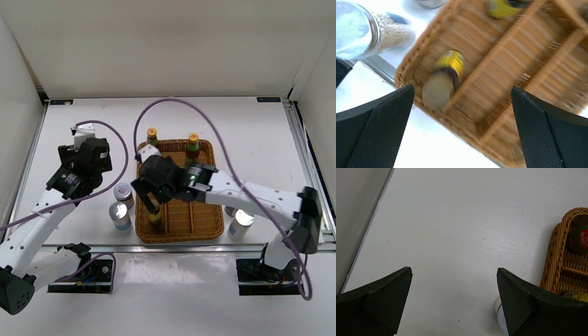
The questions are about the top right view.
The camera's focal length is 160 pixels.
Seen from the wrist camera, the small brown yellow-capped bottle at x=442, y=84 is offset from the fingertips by 2.5 cm left.
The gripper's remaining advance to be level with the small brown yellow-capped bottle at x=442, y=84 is 2.6 cm.
